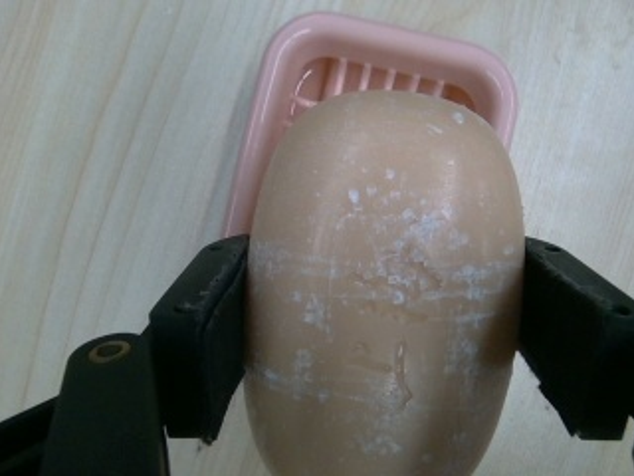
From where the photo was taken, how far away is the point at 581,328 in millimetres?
69

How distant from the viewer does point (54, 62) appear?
7.00 inches

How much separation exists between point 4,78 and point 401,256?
0.618 feet

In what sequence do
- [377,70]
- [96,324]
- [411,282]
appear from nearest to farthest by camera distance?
[411,282] < [377,70] < [96,324]

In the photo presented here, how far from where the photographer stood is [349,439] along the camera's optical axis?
7.4 centimetres

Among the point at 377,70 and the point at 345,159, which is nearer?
the point at 345,159

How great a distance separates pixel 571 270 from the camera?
0.08m

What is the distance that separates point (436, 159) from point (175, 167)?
0.419 ft

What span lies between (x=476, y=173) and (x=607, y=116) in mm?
129

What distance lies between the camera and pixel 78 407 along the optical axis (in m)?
0.06

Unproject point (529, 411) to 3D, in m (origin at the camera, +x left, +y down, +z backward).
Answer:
(-0.085, 0.069, -0.166)

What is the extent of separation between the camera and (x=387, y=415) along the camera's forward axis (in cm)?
7.3

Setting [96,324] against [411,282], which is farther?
[96,324]

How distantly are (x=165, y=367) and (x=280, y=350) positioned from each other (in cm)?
1.9

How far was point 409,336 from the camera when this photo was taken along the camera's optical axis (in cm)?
7.3

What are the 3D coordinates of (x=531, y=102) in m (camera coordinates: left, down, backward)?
(-0.085, -0.054, -0.165)

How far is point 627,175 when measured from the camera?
0.533ft
